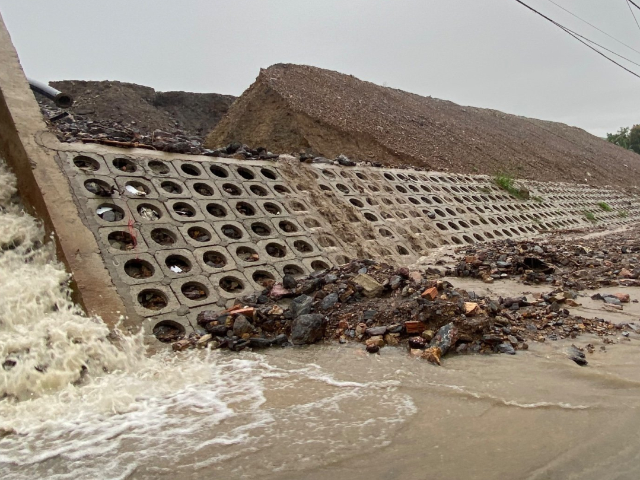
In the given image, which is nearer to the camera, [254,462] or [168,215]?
[254,462]

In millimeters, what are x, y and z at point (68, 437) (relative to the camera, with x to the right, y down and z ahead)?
(-1579, 1248, 4177)

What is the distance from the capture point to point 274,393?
4.62 metres

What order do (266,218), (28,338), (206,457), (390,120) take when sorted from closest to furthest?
(206,457), (28,338), (266,218), (390,120)

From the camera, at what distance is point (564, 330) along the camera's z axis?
534 cm

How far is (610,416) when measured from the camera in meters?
3.48

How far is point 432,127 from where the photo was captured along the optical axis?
2254 cm

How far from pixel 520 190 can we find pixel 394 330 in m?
14.2

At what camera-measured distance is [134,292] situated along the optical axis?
6.55 m

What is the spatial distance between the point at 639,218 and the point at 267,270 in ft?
75.6

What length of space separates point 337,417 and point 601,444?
1737 mm

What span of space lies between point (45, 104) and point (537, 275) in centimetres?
1389

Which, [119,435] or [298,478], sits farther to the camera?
[119,435]

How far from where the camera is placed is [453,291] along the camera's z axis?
6.24 meters

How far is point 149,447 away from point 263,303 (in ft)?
9.85

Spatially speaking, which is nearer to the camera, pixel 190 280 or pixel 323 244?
pixel 190 280

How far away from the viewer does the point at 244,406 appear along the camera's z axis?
442 cm

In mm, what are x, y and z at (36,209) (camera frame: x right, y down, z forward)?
(-3284, -431, 7298)

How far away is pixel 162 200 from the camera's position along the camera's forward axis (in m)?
8.02

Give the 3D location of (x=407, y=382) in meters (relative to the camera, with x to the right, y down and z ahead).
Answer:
(0.73, 1.13, 4.52)

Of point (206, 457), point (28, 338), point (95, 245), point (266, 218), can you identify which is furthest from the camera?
point (266, 218)

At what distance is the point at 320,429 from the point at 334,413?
25 cm

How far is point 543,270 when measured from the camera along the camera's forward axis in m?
8.01
